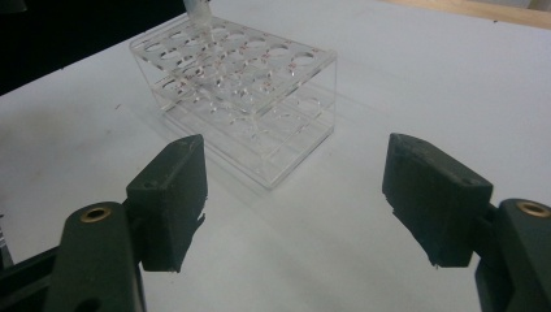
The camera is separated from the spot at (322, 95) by 27.6 cm.
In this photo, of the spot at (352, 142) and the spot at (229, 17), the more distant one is the spot at (229, 17).
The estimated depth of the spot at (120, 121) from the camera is 28.6 cm.
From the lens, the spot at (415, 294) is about 15.2 cm away.
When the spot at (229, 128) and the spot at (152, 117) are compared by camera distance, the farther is the spot at (152, 117).
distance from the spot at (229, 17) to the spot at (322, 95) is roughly 24.5 cm
